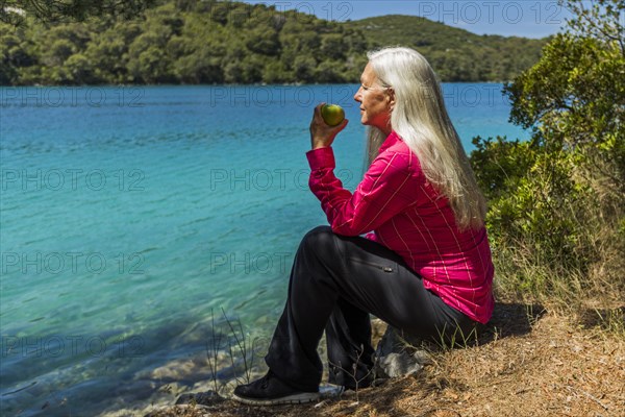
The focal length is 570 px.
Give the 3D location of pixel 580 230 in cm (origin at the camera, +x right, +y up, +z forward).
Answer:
(206, -17, 434)

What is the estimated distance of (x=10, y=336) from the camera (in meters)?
5.95

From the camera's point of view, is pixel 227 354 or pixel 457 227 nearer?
pixel 457 227

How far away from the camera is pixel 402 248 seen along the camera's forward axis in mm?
2684

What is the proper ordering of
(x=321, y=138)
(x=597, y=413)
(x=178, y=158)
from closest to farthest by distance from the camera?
1. (x=597, y=413)
2. (x=321, y=138)
3. (x=178, y=158)

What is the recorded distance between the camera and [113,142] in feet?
82.1

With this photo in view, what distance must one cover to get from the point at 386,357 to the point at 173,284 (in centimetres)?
490

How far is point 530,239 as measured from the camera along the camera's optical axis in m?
4.15

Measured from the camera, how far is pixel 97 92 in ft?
240

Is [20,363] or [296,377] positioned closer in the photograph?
[296,377]

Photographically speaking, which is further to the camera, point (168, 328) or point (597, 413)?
point (168, 328)

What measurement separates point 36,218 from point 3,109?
37.0m

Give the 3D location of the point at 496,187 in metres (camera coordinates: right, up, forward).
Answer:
(1.72, 0.20, 5.30)

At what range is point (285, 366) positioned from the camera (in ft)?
9.27

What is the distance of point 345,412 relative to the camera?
8.76 feet

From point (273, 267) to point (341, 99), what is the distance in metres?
39.6

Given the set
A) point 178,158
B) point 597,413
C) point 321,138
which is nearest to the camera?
point 597,413

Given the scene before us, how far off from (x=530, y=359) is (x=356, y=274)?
99cm

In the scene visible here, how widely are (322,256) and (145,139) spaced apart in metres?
24.9

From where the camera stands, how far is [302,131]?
29.8 metres

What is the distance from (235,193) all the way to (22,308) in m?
7.73

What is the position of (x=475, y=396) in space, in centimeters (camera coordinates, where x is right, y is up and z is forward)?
(74, -85, 256)

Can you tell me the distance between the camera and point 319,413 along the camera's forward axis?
271 cm
